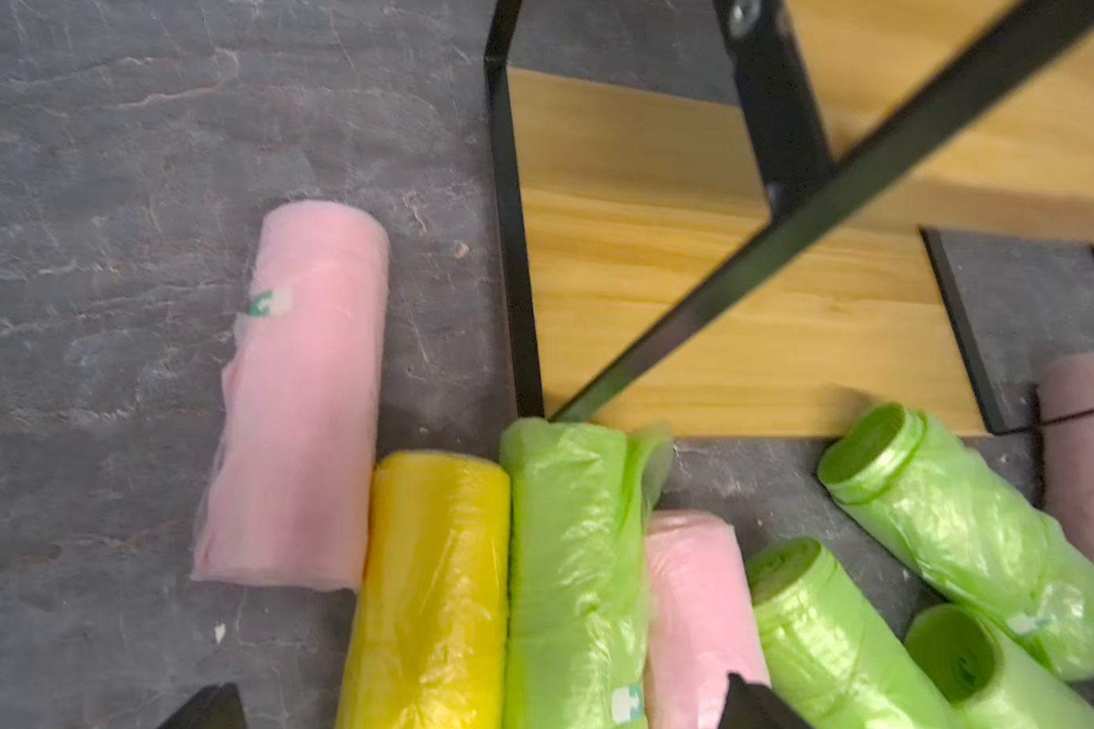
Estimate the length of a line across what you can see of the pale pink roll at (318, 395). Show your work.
Physical size ≈ 5.4 cm
Edges: (223, 386), (378, 402)
Apparent size = √((378 − 223)² + (402 − 386)²) = 156 px
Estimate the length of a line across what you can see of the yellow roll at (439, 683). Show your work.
Physical size ≈ 5.3 cm
Edges: (343, 679), (503, 687)
Apparent size = √((503 − 343)² + (687 − 679)²) = 160 px
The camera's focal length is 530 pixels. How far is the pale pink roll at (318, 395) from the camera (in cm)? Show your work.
Distance = focal length × physical size ÷ apparent size = 530 × 5.4 ÷ 156 = 18.3 cm
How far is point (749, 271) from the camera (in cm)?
10.3
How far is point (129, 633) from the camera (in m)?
0.192
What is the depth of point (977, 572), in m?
0.249
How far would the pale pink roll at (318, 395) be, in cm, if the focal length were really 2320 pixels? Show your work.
Distance = focal length × physical size ÷ apparent size = 2320 × 5.4 ÷ 156 = 80.3 cm
